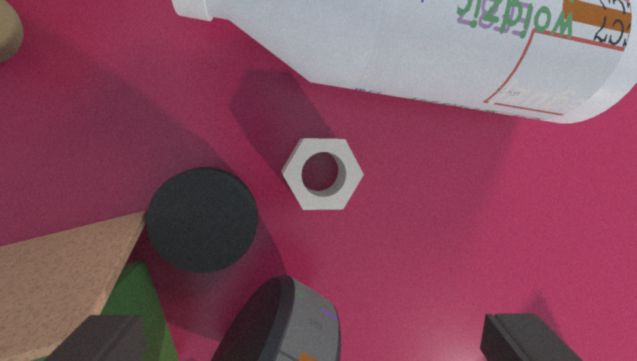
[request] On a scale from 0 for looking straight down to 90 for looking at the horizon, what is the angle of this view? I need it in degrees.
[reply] 11
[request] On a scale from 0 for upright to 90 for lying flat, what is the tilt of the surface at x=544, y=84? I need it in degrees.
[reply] 47
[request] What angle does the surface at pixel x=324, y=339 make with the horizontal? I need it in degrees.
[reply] 61
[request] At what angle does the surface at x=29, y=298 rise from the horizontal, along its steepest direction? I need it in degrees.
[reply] 72
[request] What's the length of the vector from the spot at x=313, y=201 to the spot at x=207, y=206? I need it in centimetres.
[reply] 5.8
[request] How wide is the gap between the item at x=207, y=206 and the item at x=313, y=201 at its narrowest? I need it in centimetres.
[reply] 2.1
